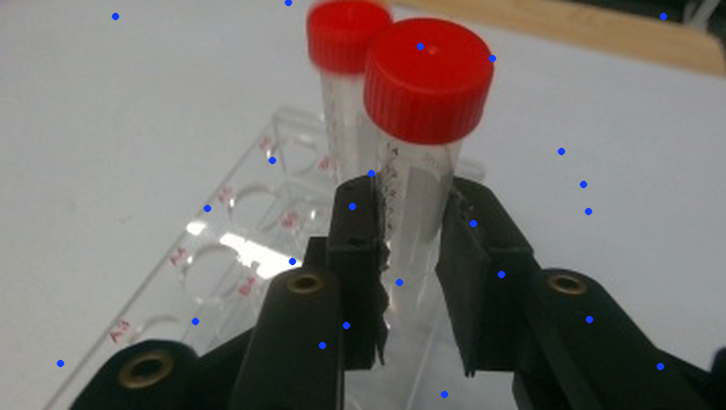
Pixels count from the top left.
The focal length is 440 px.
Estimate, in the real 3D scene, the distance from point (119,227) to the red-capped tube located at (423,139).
8.1 in.
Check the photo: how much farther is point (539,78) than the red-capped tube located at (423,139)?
8.9 in.
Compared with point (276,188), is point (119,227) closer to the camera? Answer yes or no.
No.
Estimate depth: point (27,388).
6.9 in.
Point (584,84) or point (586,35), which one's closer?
Point (584,84).
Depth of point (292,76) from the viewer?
11.4 in.
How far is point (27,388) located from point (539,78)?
12.3 in.
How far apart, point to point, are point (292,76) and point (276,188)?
6.5 in.
